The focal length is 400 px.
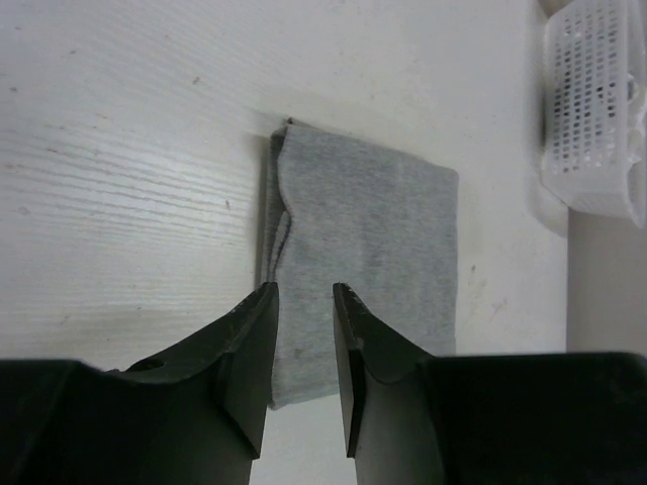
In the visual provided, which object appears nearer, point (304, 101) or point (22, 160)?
point (22, 160)

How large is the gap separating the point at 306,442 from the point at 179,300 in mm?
128

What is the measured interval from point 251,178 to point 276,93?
0.185ft

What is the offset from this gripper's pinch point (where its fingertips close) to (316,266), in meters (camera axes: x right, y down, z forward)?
(0.005, -0.005, 0.106)

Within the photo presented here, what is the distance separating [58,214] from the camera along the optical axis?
0.157 metres

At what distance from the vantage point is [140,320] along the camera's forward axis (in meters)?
0.179

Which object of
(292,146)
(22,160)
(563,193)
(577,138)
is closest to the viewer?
(22,160)

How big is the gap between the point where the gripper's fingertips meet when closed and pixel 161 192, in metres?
0.089

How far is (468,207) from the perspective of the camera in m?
0.412

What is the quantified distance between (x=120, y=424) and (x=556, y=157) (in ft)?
2.168

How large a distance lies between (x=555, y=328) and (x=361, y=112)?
535mm

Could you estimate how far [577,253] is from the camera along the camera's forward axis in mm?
715

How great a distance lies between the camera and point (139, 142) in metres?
0.179

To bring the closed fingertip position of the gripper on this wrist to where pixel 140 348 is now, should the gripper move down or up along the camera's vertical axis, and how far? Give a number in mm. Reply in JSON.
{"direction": "down", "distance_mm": 29}

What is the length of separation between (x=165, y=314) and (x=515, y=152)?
1.603 ft

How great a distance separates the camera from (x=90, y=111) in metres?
0.166

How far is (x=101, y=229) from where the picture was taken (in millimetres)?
168

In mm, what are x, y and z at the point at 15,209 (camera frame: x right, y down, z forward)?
(-114, -15, 148)

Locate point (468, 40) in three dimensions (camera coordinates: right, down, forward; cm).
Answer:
(16.4, -22.3, 41.9)

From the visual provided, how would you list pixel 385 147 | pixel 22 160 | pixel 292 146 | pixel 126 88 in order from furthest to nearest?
1. pixel 385 147
2. pixel 292 146
3. pixel 126 88
4. pixel 22 160

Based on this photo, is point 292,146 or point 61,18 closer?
point 61,18

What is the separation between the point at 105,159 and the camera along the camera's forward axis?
0.556 ft

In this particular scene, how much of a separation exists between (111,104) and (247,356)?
0.460 feet

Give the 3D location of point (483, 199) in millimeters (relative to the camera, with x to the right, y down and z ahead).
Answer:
(187, -54, 439)

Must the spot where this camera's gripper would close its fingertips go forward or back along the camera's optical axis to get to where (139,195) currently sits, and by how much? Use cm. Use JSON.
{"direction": "forward", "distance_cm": 3.0}

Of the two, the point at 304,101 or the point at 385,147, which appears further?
the point at 385,147

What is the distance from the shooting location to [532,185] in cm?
55.4
